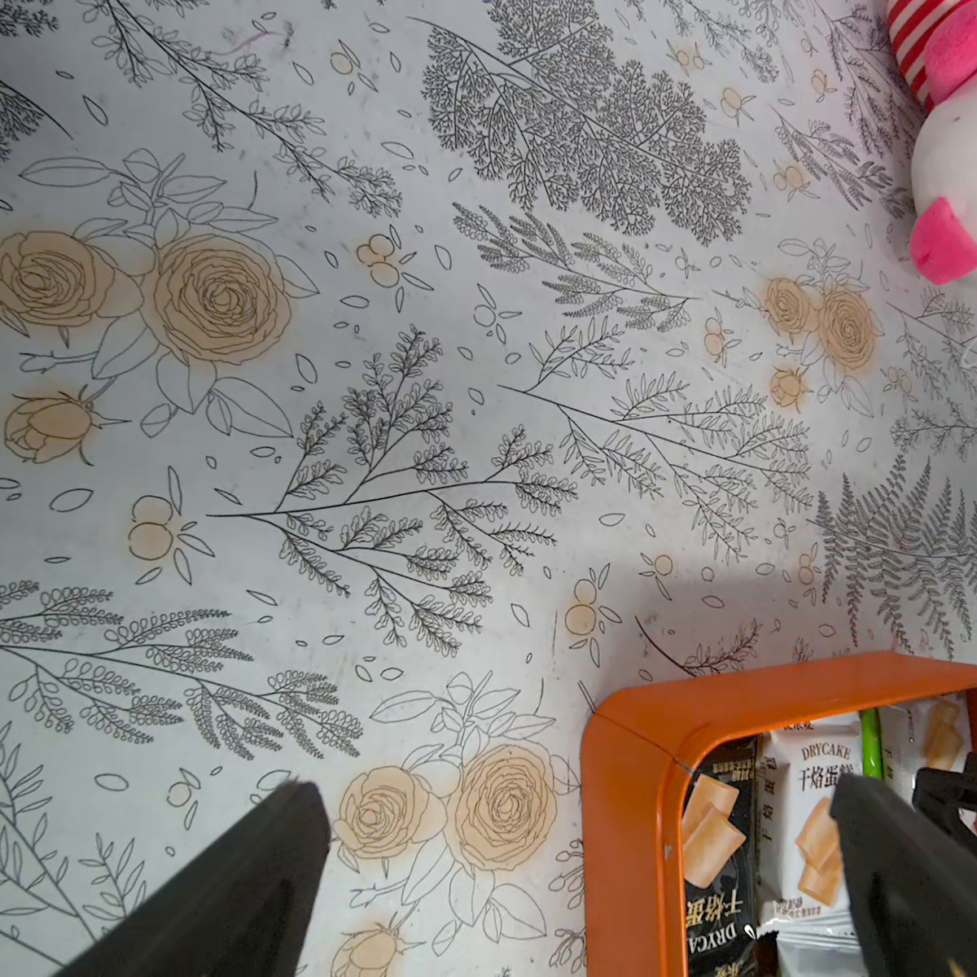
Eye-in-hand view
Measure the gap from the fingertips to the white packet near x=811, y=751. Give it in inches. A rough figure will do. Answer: From the fingertips, the distance to the white packet near x=811, y=751 comes to 6 inches.
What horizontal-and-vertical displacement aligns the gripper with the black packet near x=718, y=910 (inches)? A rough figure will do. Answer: Aligning the claw with the black packet near x=718, y=910 in the tool frame takes 2 inches to the right and 4 inches down.
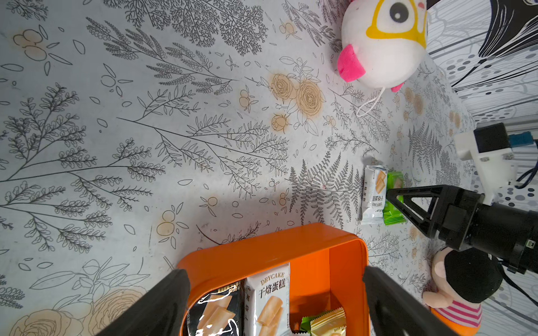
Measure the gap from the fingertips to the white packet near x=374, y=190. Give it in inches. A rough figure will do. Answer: From the fingertips, the distance to the white packet near x=374, y=190 comes to 9 inches.
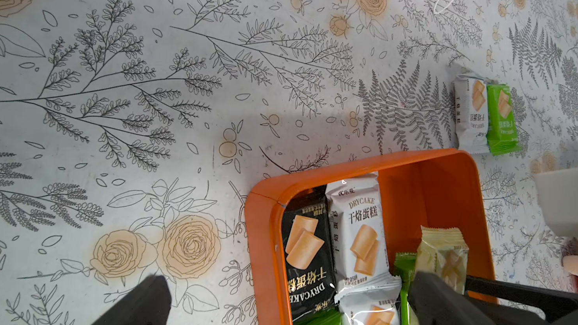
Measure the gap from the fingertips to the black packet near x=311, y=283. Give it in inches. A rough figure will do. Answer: From the fingertips, the distance to the black packet near x=311, y=283 comes to 4 inches.
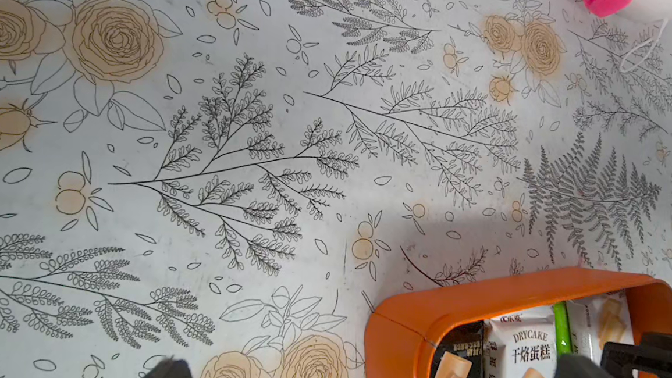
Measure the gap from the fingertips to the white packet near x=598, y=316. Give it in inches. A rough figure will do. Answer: From the fingertips, the distance to the white packet near x=598, y=316 comes to 8 inches.
